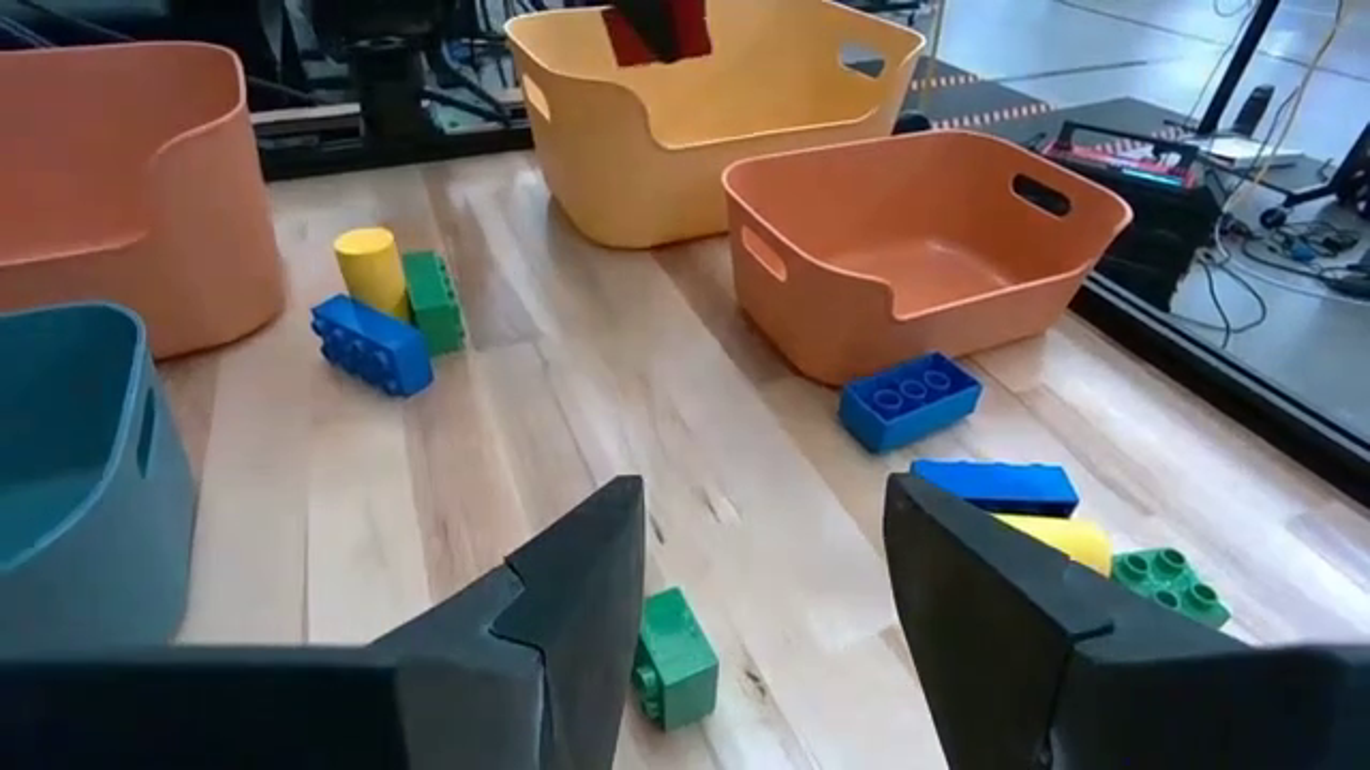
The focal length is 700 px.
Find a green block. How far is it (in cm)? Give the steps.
Position in the image: (675, 651)
Edges: (653, 594), (690, 723)
Apparent span = √((690 − 653)² + (723 − 594)²) = 134 px
Actual span ≈ 4.4 cm
Distance = focal length × actual span / apparent span = 700 × 4.4 / 134 = 23.0 cm
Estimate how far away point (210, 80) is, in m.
0.419
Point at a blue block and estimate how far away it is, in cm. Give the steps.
Position in the image: (910, 401)
Edges: (844, 425), (972, 377)
Apparent span = √((972 − 844)² + (425 − 377)²) = 137 px
Actual span ≈ 7.0 cm
Distance = focal length × actual span / apparent span = 700 × 7.0 / 137 = 35.8 cm
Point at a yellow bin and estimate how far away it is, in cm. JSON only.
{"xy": [707, 108], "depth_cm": 60.6}
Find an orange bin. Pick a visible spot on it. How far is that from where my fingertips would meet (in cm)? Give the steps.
Where the fingertips would meet: pixel (760, 508), depth ≈ 10.9 cm
Orange bin: pixel (921, 247), depth ≈ 48.7 cm
Ahead = object depth − fingertip depth = 48.7 − 10.9 = 37.8 cm
Right of the fingertips ≈ 15.0 cm
Down from the fingertips ≈ -11.9 cm
Straight-line distance = √(ahead² + right² + down²) = √(37.8² + 15.0² + (-11.9)²) = 42.4 cm
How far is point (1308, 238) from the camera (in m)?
2.454
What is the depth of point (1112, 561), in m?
0.263
